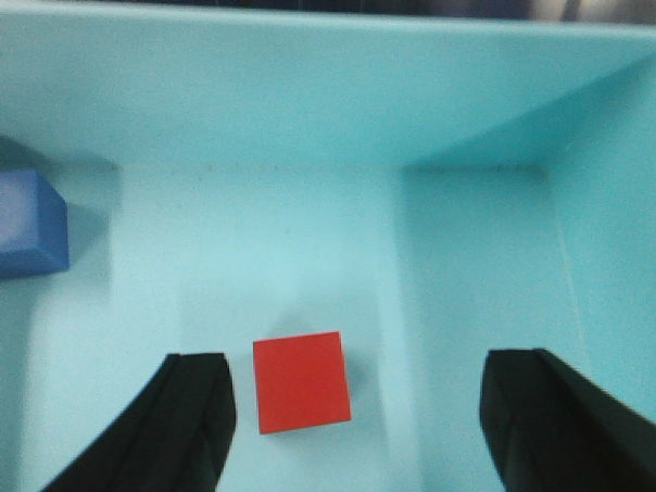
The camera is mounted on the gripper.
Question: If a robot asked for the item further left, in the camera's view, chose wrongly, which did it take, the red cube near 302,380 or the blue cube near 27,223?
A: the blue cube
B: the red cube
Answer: B: the red cube

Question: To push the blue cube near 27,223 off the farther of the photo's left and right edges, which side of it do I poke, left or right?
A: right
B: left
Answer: B: left

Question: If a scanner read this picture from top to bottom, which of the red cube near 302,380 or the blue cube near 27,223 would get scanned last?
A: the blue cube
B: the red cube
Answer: B: the red cube

